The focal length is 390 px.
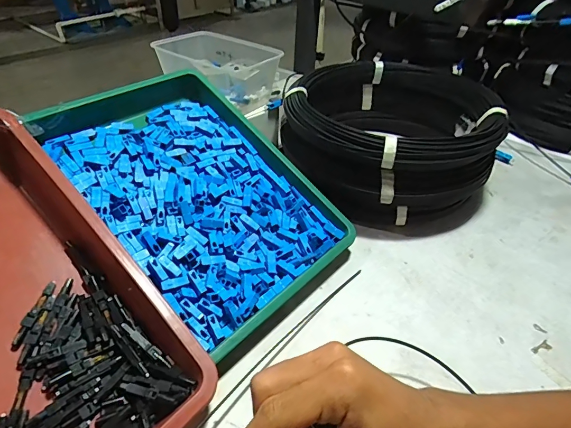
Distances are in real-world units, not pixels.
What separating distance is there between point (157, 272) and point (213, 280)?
53 millimetres

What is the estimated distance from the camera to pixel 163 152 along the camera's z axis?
18.02 inches

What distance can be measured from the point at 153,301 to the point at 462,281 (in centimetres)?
33.0

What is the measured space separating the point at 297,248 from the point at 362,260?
0.271ft

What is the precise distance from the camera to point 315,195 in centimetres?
46.2

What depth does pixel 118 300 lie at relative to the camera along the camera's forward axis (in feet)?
1.136

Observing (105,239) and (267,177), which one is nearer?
(105,239)

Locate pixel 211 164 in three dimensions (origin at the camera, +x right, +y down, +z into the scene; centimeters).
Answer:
(-8.9, -6.0, 46.5)

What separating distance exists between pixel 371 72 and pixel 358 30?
0.230m

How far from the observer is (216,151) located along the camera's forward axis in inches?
18.83

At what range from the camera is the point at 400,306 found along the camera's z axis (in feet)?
1.342

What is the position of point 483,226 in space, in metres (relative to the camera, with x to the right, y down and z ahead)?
(0.260, 0.016, 0.508)

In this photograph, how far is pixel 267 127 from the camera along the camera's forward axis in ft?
1.930

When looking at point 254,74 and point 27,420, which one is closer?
point 27,420

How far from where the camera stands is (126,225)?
386mm

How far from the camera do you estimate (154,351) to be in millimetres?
324

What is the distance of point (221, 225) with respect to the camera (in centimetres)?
42.0

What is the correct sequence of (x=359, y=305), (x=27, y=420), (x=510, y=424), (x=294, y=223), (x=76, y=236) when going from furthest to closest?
(x=294, y=223)
(x=359, y=305)
(x=76, y=236)
(x=27, y=420)
(x=510, y=424)

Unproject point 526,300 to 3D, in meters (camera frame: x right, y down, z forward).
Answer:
(0.258, 0.093, 0.415)

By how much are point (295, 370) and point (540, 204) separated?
49.0 centimetres

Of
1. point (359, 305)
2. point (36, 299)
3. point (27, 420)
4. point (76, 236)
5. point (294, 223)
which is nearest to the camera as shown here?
point (27, 420)

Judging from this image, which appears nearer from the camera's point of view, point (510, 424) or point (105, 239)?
point (510, 424)

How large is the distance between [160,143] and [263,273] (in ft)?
0.661
